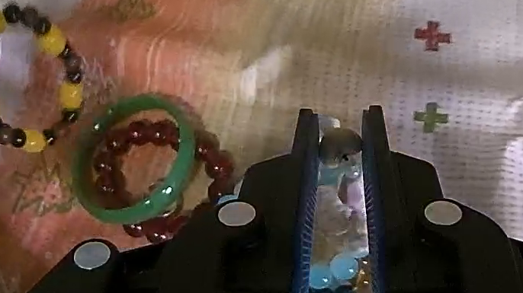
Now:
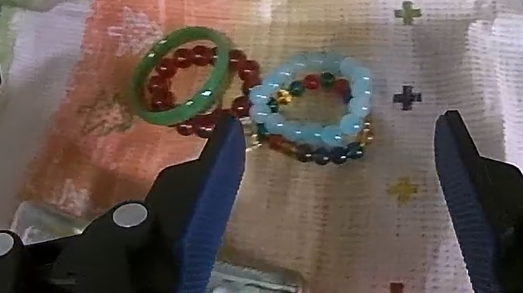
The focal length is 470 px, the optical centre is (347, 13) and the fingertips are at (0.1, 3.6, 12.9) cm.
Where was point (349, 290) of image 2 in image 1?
out of view
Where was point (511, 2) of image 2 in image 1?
out of view
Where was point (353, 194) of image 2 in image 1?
out of view
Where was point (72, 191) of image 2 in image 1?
[0, 278]
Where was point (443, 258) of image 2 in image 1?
out of view
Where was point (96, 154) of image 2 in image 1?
[28, 237]
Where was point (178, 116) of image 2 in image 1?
[126, 216]
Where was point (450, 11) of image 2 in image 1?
[485, 122]
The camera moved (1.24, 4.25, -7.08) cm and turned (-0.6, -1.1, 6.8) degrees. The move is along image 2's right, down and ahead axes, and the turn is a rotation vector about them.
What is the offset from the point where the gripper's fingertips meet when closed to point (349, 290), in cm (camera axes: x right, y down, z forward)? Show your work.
In image 1: out of view, so can't triangulate
Depth ≈ 19.7 cm
Right of the camera ≈ 0.1 cm
Down from the camera ≈ 13.3 cm
From the fingertips = (right, down, depth) - fingertips = (0.1, 13.3, 19.7) - (0.1, 3.6, 12.9) = (0.0, 9.7, 6.8) cm
Between the fingers? no
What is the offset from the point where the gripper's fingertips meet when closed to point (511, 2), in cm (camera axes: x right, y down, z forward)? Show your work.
In image 1: out of view, so can't triangulate
Depth ≈ 28.3 cm
Right of the camera ≈ 10.3 cm
Down from the camera ≈ -0.7 cm
From the fingertips = (right, down, depth) - fingertips = (10.3, -0.7, 28.3) - (0.1, 3.6, 12.9) = (10.2, -4.3, 15.4) cm
Between the fingers? no
